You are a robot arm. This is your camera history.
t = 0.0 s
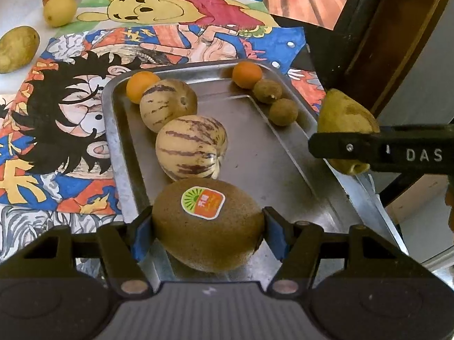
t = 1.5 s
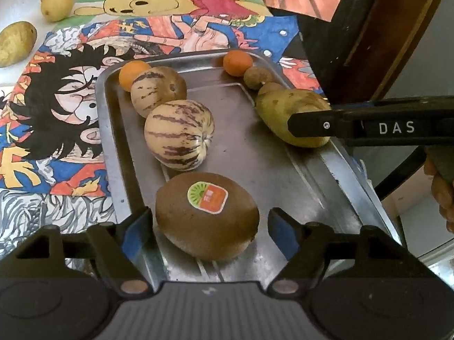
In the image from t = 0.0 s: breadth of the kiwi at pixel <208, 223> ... 5.8 cm
